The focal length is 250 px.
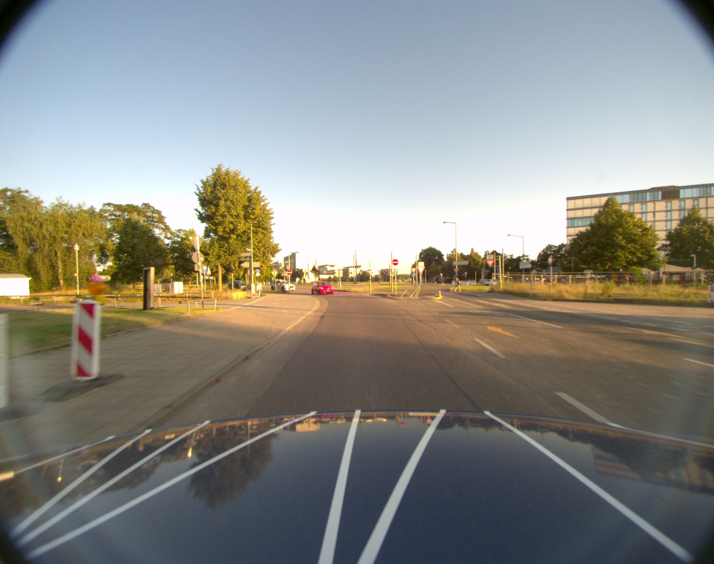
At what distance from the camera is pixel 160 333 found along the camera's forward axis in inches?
301

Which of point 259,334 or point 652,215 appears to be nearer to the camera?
point 259,334

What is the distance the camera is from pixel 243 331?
26.5ft

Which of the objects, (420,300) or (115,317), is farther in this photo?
(420,300)

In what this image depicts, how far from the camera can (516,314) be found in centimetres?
1142

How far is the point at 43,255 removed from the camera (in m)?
27.9

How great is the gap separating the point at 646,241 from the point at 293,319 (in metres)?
55.1

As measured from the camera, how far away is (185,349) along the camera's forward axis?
598 cm

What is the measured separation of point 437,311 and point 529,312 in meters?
4.15

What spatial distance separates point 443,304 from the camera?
16174mm

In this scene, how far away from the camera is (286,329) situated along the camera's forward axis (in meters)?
8.54

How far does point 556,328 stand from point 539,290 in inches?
656

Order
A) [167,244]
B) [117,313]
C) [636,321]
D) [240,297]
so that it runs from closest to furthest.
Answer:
[636,321] → [117,313] → [240,297] → [167,244]

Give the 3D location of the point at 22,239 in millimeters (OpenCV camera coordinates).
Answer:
(-35664, -4802, 26588)

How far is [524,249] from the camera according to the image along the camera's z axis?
47.2 metres

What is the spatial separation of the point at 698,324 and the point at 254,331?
613 inches

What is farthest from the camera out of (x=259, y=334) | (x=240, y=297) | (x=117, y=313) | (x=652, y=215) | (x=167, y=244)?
(x=652, y=215)

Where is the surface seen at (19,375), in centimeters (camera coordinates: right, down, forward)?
(-577, 154, 426)

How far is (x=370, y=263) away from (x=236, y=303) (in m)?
15.5

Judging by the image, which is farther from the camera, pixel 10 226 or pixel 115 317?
pixel 10 226

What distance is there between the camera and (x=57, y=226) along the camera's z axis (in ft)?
91.8

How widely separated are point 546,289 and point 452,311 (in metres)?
13.7

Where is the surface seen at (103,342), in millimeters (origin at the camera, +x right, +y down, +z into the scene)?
(-6418, 1447, 6305)
